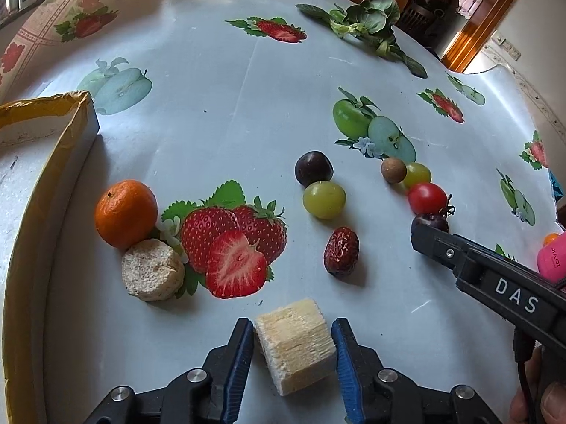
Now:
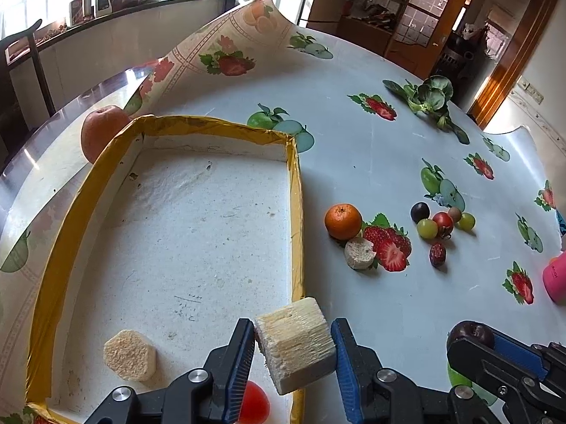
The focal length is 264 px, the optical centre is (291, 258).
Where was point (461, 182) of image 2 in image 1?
[410, 123]
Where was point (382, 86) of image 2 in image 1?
[294, 10]
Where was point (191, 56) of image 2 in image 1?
[45, 30]
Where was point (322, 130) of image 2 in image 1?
[172, 70]
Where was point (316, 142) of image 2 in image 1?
[154, 89]
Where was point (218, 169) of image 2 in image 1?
[20, 164]
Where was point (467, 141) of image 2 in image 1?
[424, 74]
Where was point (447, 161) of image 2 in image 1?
[390, 94]
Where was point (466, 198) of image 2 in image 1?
[418, 145]
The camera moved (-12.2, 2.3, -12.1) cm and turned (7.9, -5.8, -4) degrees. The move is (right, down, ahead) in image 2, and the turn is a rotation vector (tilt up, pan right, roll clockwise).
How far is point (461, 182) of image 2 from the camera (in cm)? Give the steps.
In image 1: (410, 123)
Lens distortion: too large to triangulate
Depth ≈ 36.1 cm
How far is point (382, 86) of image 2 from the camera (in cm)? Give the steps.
In image 1: (294, 10)
Lens distortion: too large to triangulate
Depth ≈ 40.9 cm
